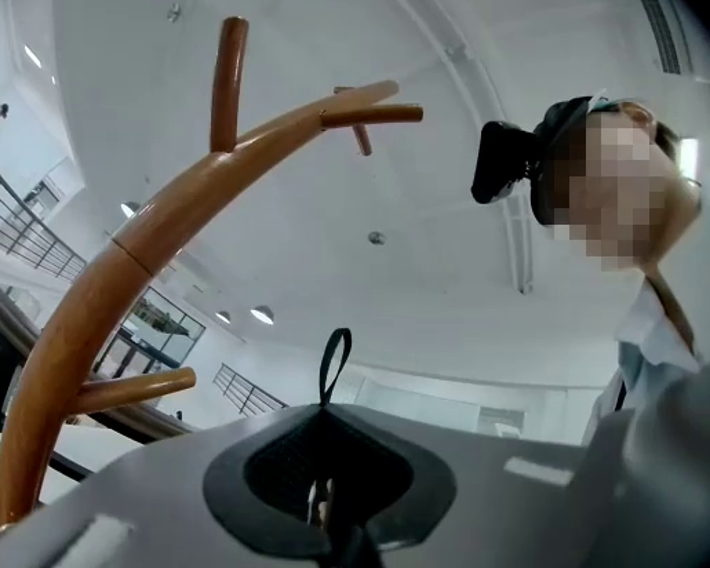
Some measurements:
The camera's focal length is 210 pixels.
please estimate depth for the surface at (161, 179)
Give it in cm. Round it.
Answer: 269 centimetres
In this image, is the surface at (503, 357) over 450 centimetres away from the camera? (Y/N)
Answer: N
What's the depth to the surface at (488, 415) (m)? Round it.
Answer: 3.20 metres
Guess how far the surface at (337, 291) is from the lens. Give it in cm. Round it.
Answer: 411 centimetres
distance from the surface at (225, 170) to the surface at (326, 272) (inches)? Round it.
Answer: 148 inches
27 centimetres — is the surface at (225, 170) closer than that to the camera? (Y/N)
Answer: Y
